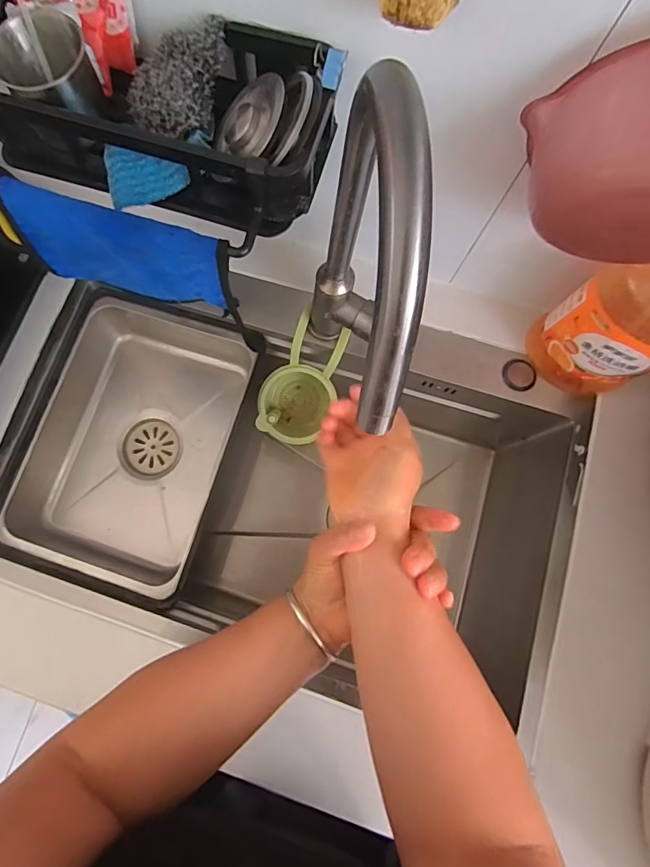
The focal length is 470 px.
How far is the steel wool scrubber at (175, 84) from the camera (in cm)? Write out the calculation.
Endpoints: (182, 26), (182, 139)
Actual size ≈ 9.2 cm
Size in the image = 139 - 26 = 113 px
Depth = focal length · actual size / size in the image = 470 · 9.2 / 113 = 38.3 cm
